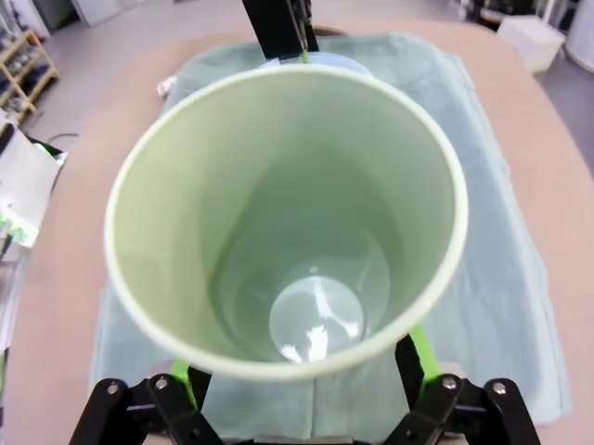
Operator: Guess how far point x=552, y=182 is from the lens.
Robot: 252 millimetres.
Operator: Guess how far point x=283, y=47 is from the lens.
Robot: 240 millimetres.
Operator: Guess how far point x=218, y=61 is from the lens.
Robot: 347 millimetres.
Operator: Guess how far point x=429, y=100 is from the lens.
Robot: 291 millimetres.
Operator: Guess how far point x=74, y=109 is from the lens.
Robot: 1920 millimetres.
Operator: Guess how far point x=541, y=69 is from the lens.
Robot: 1625 millimetres.
